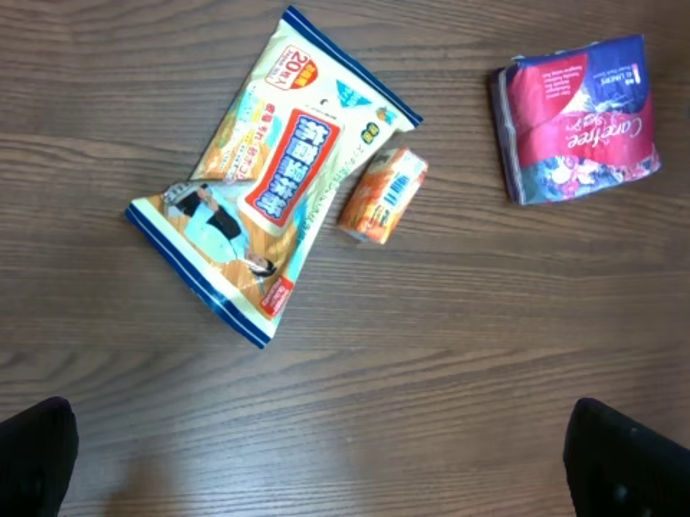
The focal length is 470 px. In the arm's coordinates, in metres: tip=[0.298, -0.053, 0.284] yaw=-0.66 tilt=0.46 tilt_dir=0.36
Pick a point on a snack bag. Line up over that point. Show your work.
Snack bag: at (232, 223)
Going straight down, the gripper lands at: (224, 285)
Error right in the image ≈ 0.007 m
Error up in the image ≈ 0.045 m
Image right, in the arm's axes = (cos(yaw), sin(yaw)) = (cos(-0.66), sin(-0.66)) = (0.790, -0.613)
Image up, in the arm's axes = (-sin(yaw), cos(yaw)) = (0.613, 0.790)
Move = error right × image right + error up × image up = 0.007 × (0.790, -0.613) + 0.045 × (0.613, 0.790) = (0.033, 0.031) m
Goal = tip + move = (0.298, -0.053) + (0.033, 0.031) = (0.331, -0.022) m
Distance to move = √(0.033² + 0.031²) = 0.045 m
Lined up before moving (within 0.02 m)? 0.045 ≥ 0.02, so no
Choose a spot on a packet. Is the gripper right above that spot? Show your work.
Packet: at (394, 173)
Going straight down, the gripper lands at: (224, 285)
Error right in the image ≈ 0.130 m
Error up in the image ≈ 0.084 m
Image right, in the arm's axes = (cos(yaw), sin(yaw)) = (cos(-0.66), sin(-0.66)) = (0.790, -0.613)
Image up, in the arm's axes = (-sin(yaw), cos(yaw)) = (0.613, 0.790)
Move = error right × image right + error up × image up = 0.130 × (0.790, -0.613) + 0.084 × (0.613, 0.790) = (0.154, -0.013) m
Goal = tip + move = (0.298, -0.053) + (0.154, -0.013) = (0.452, -0.066) m
Distance to move = √(0.154² + (-0.013)²) = 0.155 m
Lined up (within 0.02 m)? 0.155 ≥ 0.02, so no
